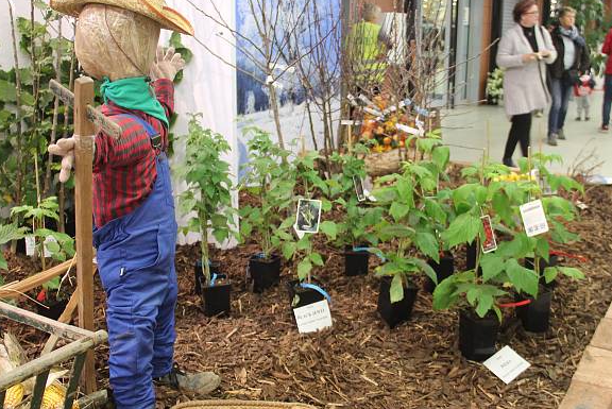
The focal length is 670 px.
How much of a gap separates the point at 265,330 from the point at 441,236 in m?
0.93

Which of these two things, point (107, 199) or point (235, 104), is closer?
point (107, 199)

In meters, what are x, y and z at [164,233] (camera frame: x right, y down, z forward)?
(-0.46, 0.09, 2.21)

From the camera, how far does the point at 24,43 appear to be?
3.71 meters

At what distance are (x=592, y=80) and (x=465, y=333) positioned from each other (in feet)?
38.0

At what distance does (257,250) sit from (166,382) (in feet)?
5.52

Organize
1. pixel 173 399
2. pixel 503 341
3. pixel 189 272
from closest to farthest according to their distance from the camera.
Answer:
pixel 173 399
pixel 503 341
pixel 189 272

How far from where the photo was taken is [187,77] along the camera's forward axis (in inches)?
157

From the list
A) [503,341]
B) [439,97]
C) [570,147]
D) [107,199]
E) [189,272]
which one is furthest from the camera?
[570,147]

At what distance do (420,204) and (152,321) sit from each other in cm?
170

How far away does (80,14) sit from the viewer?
2.11 meters

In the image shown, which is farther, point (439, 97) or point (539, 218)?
point (439, 97)

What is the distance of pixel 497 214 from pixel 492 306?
1.37ft

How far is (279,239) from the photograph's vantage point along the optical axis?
344 centimetres

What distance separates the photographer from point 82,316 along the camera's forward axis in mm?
2106

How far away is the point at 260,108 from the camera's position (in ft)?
18.1

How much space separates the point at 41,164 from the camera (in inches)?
150

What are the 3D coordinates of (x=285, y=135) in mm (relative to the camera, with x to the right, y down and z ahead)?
(-186, -621, 6087)

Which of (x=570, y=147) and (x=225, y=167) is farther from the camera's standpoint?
(x=570, y=147)

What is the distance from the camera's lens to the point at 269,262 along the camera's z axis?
3530 mm

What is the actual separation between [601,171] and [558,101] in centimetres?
165

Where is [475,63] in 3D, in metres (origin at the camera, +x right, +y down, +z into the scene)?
(3.40, -2.83, 13.56)

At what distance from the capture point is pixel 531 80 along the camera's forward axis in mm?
6542
